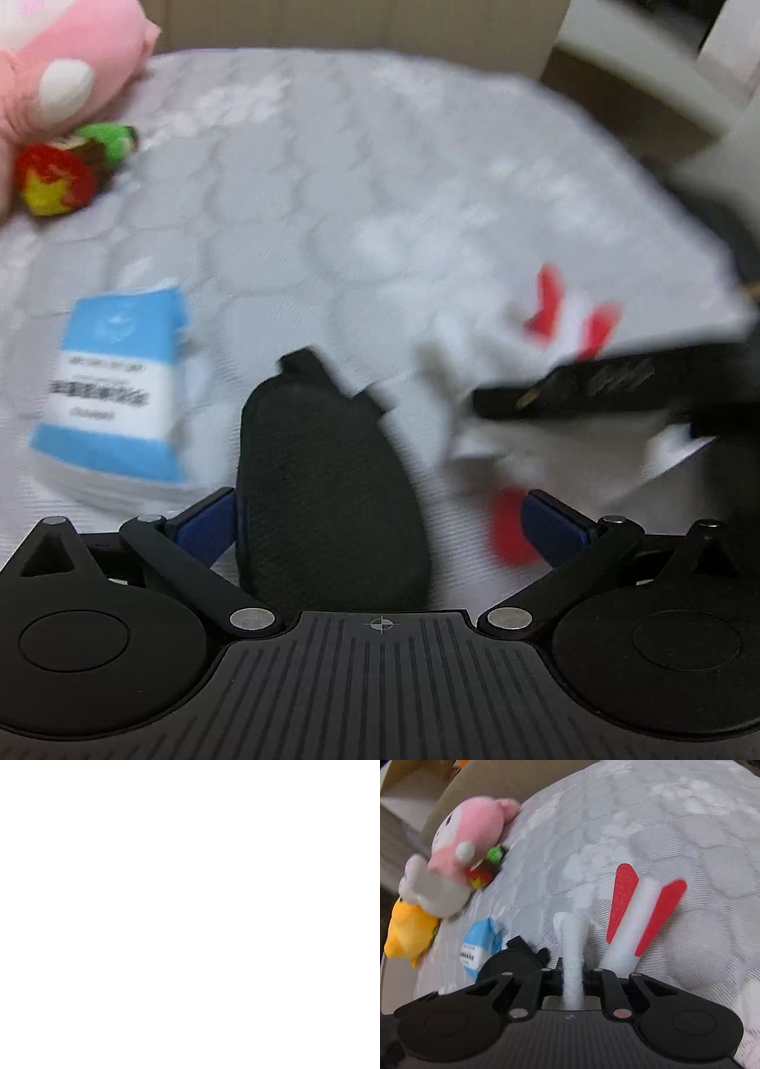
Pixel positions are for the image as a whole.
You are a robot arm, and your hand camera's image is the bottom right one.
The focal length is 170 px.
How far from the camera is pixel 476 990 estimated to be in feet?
0.23

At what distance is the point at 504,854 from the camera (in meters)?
0.41

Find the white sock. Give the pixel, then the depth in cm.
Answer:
(573, 940), 13.0 cm

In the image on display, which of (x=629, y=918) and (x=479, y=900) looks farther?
(x=479, y=900)

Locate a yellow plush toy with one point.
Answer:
(408, 931)

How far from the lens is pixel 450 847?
36.8 centimetres

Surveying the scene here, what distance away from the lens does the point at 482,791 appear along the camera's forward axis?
54.5 cm

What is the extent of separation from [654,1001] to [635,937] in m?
0.06

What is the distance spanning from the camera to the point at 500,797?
0.58 meters

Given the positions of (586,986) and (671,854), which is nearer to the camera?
(586,986)

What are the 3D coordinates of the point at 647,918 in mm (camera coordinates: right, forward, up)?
(54, 116, 2)

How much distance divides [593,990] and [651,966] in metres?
0.08

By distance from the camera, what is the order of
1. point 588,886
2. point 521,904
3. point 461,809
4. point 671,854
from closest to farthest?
1. point 671,854
2. point 588,886
3. point 521,904
4. point 461,809

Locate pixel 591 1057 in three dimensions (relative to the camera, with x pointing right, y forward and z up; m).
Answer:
(0.006, 0.038, -0.038)

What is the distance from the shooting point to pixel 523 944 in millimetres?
212

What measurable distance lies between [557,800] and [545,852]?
230 mm

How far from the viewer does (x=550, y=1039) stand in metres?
0.05

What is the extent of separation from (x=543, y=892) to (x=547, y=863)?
6.3cm

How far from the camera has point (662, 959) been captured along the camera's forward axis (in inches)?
5.74
